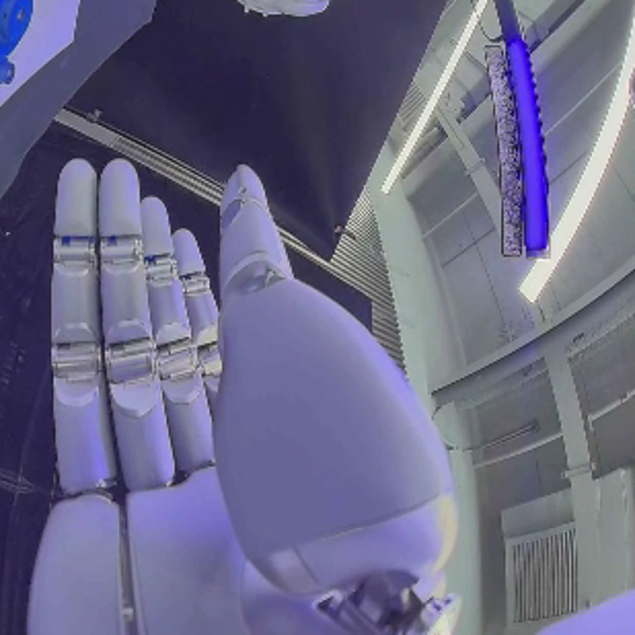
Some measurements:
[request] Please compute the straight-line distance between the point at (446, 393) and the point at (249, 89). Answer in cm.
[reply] approximately 199.9 cm
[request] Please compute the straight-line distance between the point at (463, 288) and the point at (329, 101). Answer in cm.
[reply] approximately 216.7 cm
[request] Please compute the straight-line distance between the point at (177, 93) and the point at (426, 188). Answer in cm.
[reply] approximately 286.3 cm
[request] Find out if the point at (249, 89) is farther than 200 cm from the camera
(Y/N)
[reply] N
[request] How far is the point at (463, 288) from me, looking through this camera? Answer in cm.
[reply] approximately 263.6 cm
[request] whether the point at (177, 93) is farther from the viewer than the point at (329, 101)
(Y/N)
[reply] N
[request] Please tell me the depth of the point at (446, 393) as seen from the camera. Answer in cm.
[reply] approximately 197.9 cm
